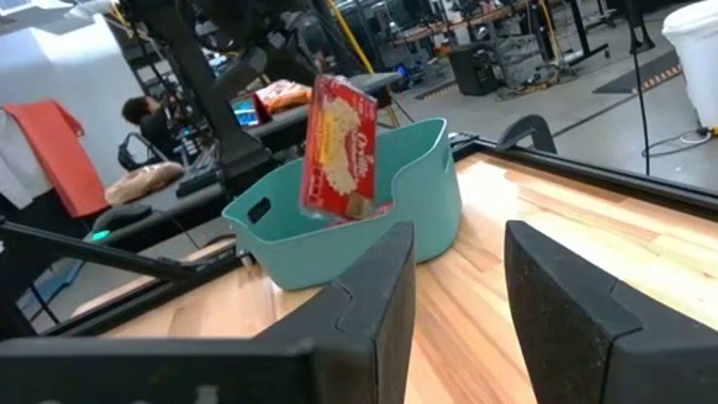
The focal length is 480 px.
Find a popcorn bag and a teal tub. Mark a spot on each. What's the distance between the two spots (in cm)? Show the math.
Popcorn bag: pixel (337, 190), depth ≈ 51.2 cm
Teal tub: pixel (304, 250), depth ≈ 49.5 cm
Difference across the image ≈ 6.9 cm
Depth difference = 51.2 − 49.5 = 1.7 cm
Distance = √(difference across the image² + depth difference²) = √(6.9² + 1.7²) = 7.1 cm
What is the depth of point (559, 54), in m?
4.60
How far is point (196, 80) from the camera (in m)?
0.66
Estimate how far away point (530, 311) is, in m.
0.09
